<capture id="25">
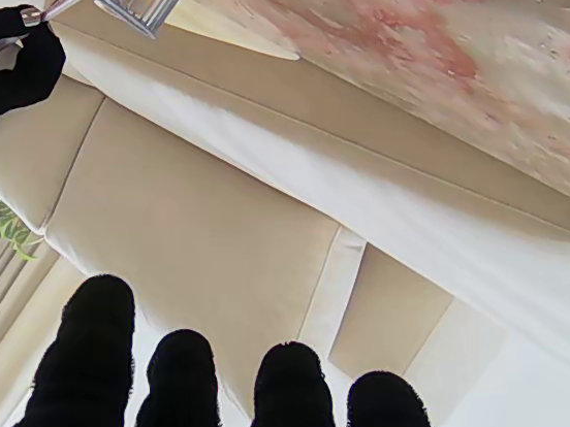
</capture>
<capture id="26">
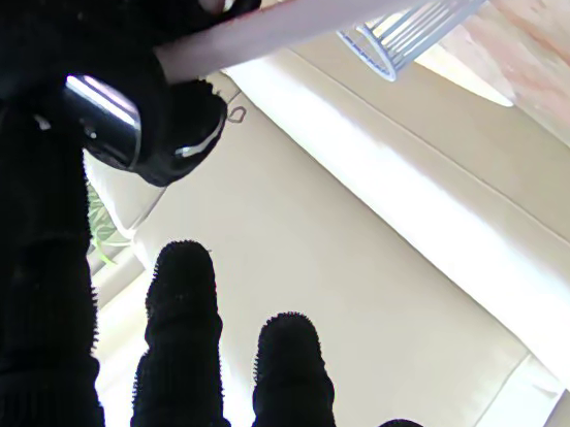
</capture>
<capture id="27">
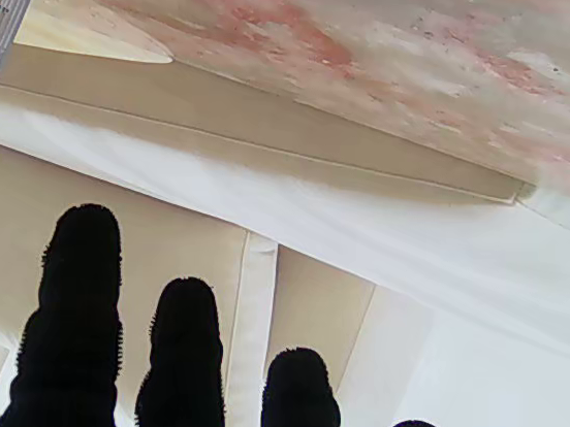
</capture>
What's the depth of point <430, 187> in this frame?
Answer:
Approx. 21.3 in
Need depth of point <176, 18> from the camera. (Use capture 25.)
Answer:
Approx. 30.1 in
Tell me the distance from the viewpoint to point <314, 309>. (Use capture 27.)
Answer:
Approx. 21.2 in
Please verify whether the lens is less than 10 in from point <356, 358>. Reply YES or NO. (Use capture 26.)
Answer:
NO
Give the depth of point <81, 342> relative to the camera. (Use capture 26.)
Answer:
Approx. 4.2 in
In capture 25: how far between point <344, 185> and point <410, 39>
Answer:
Approx. 8.5 in
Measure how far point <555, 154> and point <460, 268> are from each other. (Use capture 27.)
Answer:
Approx. 5.6 in
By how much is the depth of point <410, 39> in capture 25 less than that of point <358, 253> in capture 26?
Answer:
5.5 in
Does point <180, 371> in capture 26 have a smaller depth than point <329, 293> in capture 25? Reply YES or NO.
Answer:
YES
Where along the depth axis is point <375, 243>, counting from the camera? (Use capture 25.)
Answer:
Approx. 23.6 in
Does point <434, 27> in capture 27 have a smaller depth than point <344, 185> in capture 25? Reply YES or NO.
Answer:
YES
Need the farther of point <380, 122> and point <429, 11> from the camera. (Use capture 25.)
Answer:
Point <380, 122>
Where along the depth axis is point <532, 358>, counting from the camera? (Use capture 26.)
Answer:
Approx. 19.4 in
